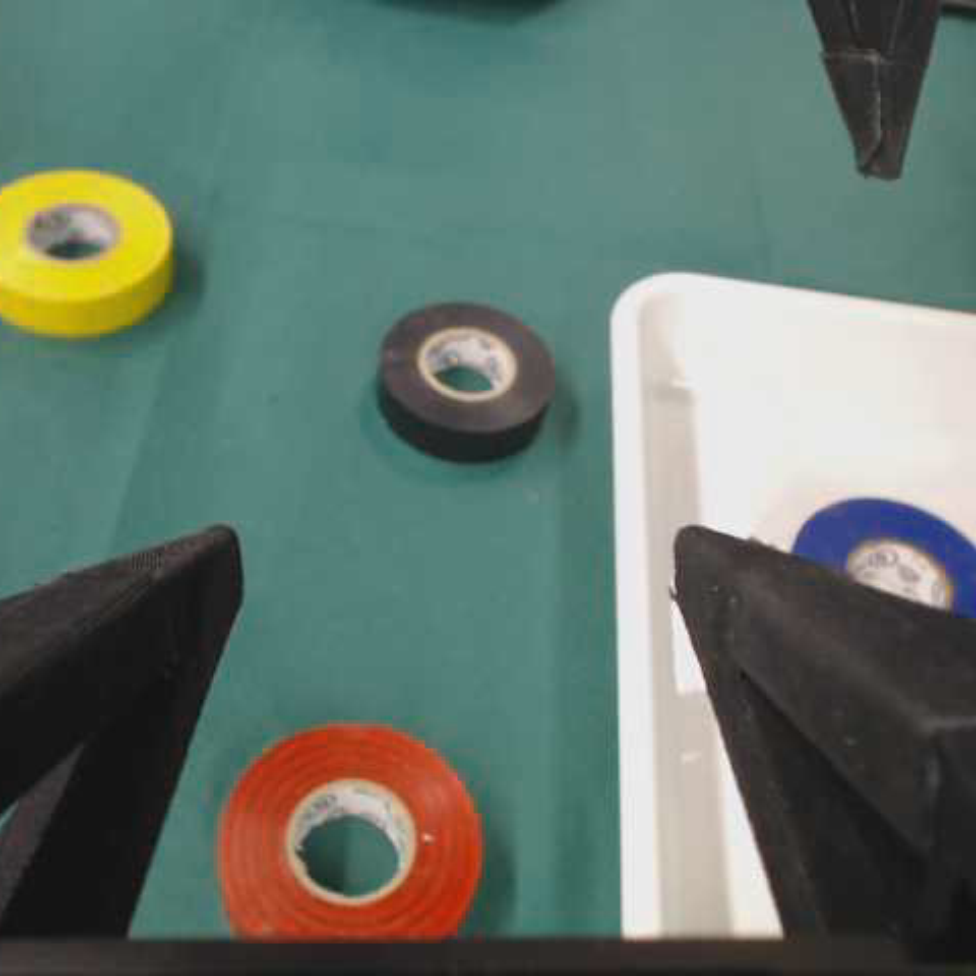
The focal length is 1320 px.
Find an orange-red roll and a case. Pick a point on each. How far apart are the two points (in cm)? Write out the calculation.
Orange-red roll: at (257, 834), depth ≈ 35.9 cm
Case: at (653, 613), depth ≈ 40.1 cm
Gap across the image ≈ 12.7 cm
Depth gap = 40.1 − 35.9 = 4.2 cm
Distance = √(gap across the image² + depth gap²) = √(12.7² + 4.2²) = 13.4 cm
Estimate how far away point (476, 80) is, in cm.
62.5
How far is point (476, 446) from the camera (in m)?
0.47
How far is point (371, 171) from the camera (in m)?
0.57
